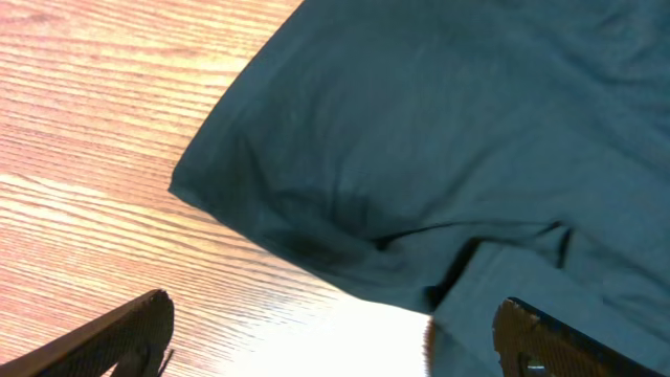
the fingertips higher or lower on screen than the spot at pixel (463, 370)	Higher
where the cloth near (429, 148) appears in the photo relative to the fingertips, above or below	Above
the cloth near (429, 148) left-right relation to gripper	Right
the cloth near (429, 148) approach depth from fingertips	6 inches
